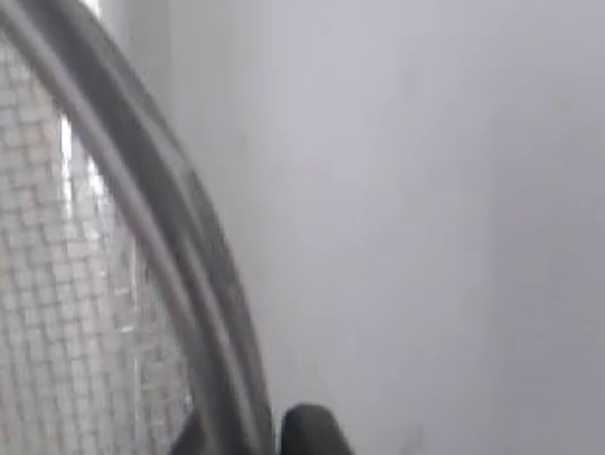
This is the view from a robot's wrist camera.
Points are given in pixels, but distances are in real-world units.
A straight line from the spot at pixel (340,203) to the spot at pixel (499,149) would be 0.038 metres long.
In camera coordinates, the spot at pixel (422,351) has a depth of 0.216 metres.
Straight-line distance, the spot at pixel (557,218) to the spot at pixel (324,10): 0.071 metres.
Seen from the camera, the spot at pixel (499,149) lies at a depth of 0.217 metres.
